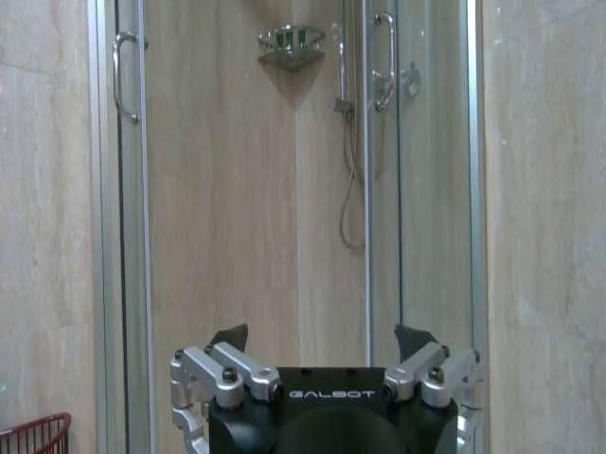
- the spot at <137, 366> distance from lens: 72.9 centimetres
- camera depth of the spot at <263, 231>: 146.0 centimetres
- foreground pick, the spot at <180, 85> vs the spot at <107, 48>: the spot at <107, 48>
